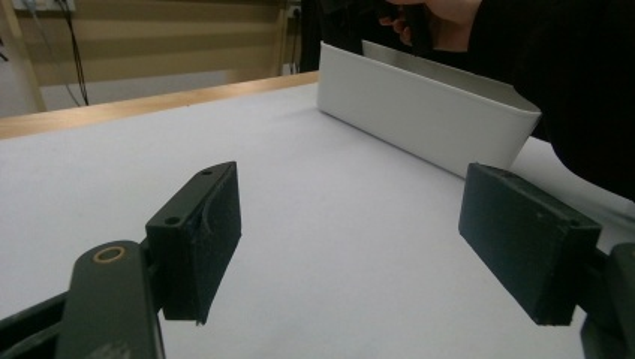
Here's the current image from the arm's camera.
Q: Tell me how far into the scene the bin sits, measured from the camera.
A: Estimated at 37.3 centimeters.
Q: Determine the length of the bin.
A: About 26.0 centimeters, I think.
